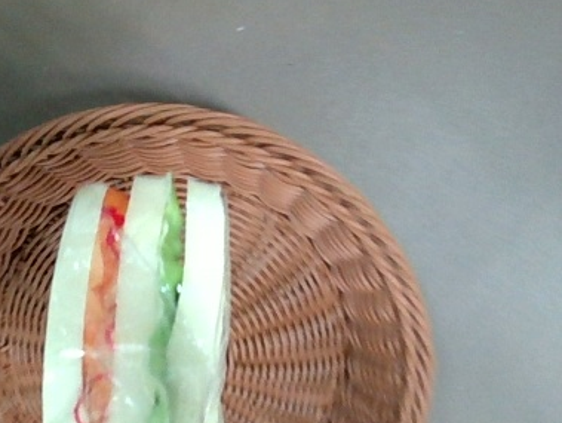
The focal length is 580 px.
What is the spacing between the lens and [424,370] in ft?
1.001

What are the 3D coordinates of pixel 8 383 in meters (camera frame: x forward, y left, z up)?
(0.336, 0.172, -0.108)

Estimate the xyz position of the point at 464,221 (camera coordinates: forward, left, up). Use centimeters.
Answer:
(34.8, -10.5, -0.7)

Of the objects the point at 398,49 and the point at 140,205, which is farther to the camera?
the point at 398,49

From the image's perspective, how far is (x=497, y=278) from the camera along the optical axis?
0.356 meters

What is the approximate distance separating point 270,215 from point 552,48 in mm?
173

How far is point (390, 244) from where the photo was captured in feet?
0.957

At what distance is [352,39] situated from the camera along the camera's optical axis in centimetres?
32.7

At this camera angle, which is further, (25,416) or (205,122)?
(25,416)

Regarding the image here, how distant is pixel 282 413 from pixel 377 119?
0.599 feet

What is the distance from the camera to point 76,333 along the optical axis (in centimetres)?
13.9

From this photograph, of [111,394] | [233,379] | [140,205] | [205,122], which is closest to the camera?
[111,394]

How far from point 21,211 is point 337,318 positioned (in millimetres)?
191

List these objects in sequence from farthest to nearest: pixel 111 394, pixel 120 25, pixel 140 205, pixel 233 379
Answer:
pixel 233 379
pixel 120 25
pixel 140 205
pixel 111 394

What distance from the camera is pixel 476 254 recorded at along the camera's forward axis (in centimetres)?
35.2

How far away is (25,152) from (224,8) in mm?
131

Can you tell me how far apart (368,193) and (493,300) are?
101 millimetres

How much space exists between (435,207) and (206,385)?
0.756ft

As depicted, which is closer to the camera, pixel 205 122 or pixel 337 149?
pixel 205 122

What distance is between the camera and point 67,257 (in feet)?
0.484

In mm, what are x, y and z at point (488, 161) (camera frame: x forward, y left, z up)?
(343, -115, 27)

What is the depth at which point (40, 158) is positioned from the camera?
0.901 feet

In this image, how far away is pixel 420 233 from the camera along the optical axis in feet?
1.141
